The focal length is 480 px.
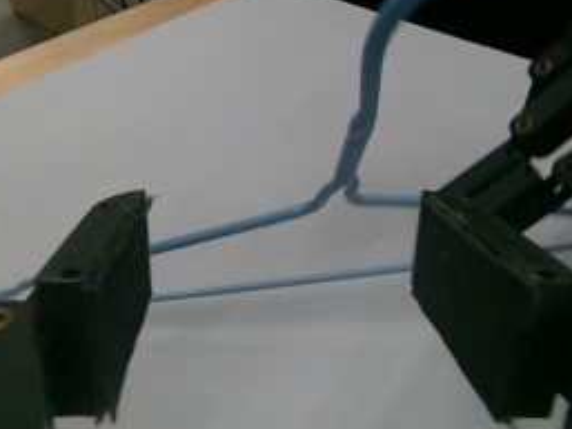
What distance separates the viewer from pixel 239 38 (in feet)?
1.543

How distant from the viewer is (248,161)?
0.339 m

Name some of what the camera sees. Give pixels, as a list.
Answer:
- blue wire hanger [283,212]

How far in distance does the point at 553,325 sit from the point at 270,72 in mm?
386

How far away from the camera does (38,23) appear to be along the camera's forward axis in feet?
5.633

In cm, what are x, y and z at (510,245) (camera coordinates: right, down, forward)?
(3.5, 0.5, 8.1)

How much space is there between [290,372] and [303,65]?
0.296 metres

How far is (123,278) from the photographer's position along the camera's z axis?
0.083 meters

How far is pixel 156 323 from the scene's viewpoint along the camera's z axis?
243 mm

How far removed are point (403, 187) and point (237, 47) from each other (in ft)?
0.740

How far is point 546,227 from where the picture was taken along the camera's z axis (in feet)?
1.037

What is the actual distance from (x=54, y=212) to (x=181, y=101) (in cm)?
14.6

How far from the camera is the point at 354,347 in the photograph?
0.807ft

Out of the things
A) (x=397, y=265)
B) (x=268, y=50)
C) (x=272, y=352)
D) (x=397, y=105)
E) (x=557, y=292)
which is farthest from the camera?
(x=268, y=50)

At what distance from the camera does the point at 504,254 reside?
3.10 inches

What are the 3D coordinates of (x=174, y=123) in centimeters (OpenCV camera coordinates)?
(-8.6, -7.1, 36.5)

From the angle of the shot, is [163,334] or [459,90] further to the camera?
[459,90]

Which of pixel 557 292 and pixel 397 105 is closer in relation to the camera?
pixel 557 292
